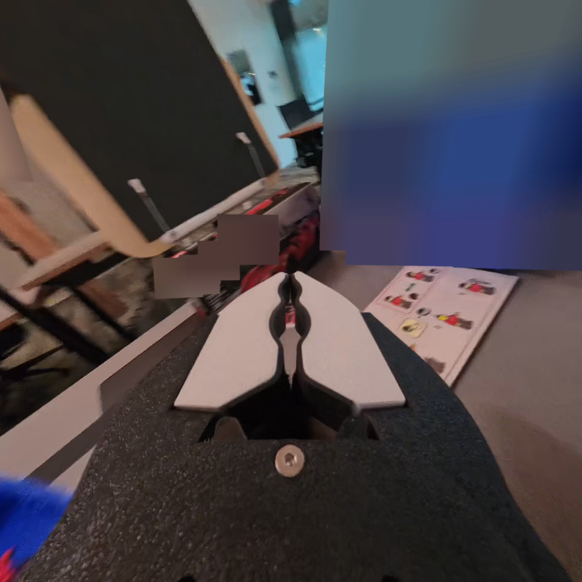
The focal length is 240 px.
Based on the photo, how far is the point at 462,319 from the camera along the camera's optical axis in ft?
0.885

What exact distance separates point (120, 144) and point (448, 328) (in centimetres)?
49.3

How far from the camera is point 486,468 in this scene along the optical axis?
5.2cm

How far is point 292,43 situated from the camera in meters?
4.404

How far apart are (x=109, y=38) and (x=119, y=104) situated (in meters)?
0.087

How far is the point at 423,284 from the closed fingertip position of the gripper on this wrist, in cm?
26.0

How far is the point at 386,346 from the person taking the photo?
8.1cm

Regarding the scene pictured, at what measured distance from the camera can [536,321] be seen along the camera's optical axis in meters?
0.242

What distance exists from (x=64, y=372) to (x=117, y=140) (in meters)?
2.270

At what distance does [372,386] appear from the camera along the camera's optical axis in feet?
0.224

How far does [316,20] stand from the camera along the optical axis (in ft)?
14.369

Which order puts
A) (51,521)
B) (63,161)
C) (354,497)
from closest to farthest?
1. (354,497)
2. (51,521)
3. (63,161)

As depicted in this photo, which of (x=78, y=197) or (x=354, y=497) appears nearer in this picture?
(x=354, y=497)

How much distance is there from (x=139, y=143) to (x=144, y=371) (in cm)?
35.4

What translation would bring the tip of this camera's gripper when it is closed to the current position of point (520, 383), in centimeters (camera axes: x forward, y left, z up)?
(6.2, -19.4, -8.7)

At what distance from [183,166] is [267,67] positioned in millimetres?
5721

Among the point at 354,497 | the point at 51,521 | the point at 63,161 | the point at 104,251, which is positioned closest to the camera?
the point at 354,497

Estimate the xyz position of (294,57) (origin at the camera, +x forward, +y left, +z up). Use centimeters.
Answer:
(453.4, -5.9, 434.2)

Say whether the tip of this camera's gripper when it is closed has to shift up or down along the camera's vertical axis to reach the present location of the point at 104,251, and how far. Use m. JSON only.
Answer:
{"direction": "up", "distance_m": 0.212}

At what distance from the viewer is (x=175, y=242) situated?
1.300 ft

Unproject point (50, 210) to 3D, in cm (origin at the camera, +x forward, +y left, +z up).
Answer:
(339.9, 334.8, 112.0)

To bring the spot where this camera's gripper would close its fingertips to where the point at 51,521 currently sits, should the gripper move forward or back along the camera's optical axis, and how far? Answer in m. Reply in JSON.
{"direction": "forward", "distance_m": 0.104}

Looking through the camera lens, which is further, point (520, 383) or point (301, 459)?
point (520, 383)

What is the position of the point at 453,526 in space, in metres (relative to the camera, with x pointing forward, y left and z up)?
(0.041, -0.027, -0.040)

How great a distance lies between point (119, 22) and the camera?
0.346 metres

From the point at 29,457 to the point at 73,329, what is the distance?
4.623ft
